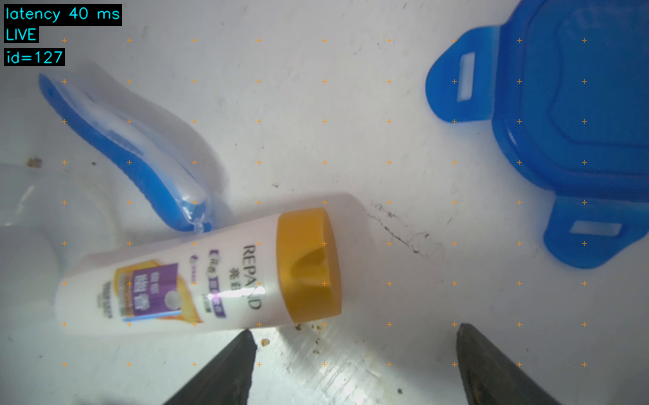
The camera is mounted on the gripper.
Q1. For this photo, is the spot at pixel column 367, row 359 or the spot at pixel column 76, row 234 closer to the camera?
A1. spot at pixel column 367, row 359

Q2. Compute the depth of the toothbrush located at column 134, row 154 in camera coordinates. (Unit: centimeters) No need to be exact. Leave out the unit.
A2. 11

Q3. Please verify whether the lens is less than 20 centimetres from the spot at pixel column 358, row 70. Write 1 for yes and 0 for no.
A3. 1

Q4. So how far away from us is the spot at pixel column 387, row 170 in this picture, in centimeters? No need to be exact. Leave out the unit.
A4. 10

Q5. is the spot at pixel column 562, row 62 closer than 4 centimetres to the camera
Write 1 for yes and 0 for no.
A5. 0

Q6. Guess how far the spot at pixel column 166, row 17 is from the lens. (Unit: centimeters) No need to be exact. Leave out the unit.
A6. 12

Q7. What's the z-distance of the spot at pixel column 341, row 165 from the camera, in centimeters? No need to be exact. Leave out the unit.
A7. 10

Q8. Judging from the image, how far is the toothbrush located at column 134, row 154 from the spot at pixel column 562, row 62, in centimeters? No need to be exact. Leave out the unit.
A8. 18

